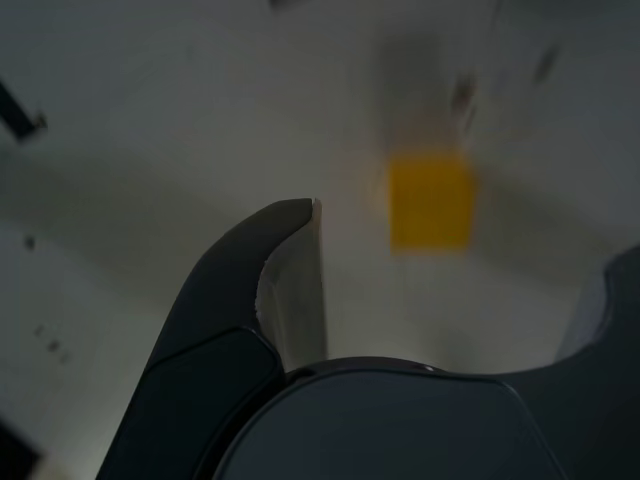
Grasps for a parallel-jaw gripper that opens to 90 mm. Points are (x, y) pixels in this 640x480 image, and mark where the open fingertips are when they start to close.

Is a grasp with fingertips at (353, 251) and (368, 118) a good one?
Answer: No

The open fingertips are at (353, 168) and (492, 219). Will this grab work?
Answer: Yes

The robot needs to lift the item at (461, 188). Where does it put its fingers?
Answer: [[368, 194], [482, 191]]

